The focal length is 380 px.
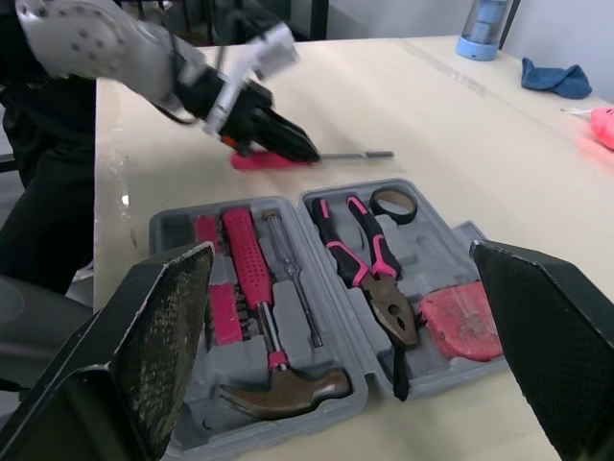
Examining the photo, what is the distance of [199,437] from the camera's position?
19.4 cm

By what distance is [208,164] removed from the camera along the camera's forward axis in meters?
0.393

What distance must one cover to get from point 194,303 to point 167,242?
0.223 metres

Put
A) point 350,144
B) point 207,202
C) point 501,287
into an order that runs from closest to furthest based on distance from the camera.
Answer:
1. point 501,287
2. point 207,202
3. point 350,144

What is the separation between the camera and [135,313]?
0.197ft

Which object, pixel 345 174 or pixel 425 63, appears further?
pixel 425 63

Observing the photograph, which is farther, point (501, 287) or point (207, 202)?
point (207, 202)

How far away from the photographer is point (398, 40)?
782 mm

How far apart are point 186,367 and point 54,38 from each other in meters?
0.307

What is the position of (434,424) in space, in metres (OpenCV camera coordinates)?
(0.072, 0.109, 0.213)

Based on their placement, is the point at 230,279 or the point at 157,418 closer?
the point at 157,418

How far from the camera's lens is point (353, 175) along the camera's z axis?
393 mm

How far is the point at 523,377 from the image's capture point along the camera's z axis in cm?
7.9

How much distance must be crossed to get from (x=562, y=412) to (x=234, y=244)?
24.9cm

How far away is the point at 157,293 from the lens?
0.215ft

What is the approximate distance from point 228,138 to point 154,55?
0.299 feet

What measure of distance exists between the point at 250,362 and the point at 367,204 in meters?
0.186

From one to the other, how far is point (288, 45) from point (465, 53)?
0.553 m

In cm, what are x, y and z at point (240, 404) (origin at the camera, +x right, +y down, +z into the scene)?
(-3.8, 9.5, 20.8)

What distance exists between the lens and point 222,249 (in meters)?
0.290

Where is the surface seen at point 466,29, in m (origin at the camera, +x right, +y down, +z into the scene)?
(0.299, -0.385, 0.696)

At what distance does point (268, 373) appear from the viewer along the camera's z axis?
22.5cm

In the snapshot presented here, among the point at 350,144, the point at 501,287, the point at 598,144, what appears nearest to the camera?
the point at 501,287
